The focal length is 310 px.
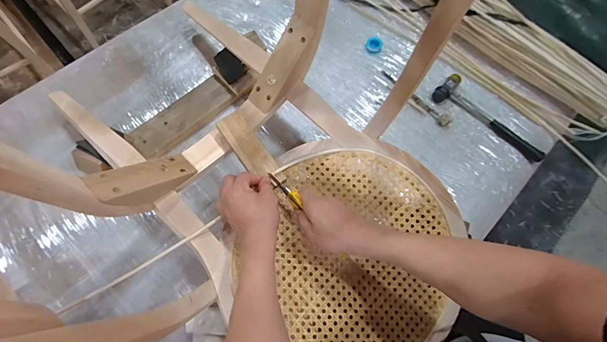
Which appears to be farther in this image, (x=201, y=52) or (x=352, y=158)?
(x=201, y=52)

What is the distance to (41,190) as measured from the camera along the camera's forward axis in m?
0.316

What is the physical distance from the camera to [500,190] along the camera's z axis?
725 millimetres

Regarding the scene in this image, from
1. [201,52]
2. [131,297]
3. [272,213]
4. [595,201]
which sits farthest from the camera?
[595,201]

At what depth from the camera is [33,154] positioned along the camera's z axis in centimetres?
68.8

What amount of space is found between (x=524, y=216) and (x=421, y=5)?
1.170 meters

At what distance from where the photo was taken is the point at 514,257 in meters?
0.379

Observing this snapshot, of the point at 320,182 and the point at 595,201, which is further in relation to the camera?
the point at 595,201

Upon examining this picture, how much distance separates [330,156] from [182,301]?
350 mm

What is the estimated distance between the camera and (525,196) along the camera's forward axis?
5.072 ft

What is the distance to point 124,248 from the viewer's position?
620 mm

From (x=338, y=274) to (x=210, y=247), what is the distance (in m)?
0.231

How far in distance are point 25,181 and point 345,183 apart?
462 mm

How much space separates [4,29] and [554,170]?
240.6 centimetres

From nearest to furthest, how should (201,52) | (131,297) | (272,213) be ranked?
1. (272,213)
2. (131,297)
3. (201,52)

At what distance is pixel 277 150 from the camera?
2.374 feet

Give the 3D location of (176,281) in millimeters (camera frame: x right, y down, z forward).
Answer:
(-253, 218, 600)

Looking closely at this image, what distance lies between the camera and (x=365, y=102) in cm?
77.9

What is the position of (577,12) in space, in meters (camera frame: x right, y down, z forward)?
(1.680, -0.977, 2.011)

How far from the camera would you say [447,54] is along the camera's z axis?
0.848m

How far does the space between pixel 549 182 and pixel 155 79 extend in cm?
178.1

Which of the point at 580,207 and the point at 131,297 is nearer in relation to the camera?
the point at 131,297

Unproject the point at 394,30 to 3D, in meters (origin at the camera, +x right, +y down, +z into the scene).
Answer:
(0.247, -0.383, 0.863)
